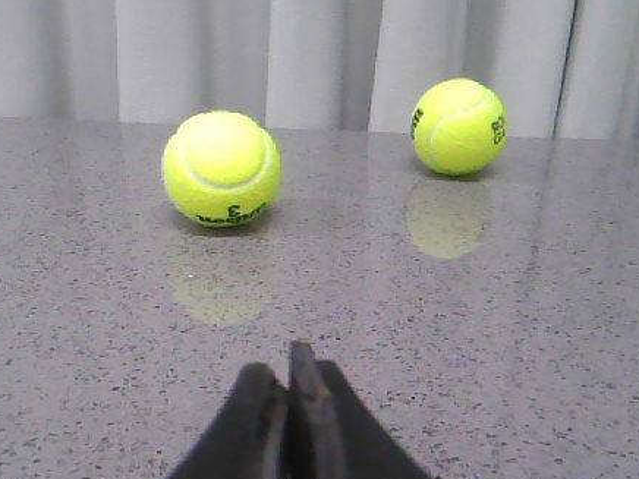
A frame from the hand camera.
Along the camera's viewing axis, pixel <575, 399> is 27 cm out.
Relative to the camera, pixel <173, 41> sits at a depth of 60 cm.
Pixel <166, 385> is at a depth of 26 cm.
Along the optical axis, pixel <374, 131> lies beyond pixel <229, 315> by 32 cm.
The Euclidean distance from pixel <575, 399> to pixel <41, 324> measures 21 cm.
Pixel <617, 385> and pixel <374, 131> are 39 cm apart.
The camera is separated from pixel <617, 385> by 28 cm.
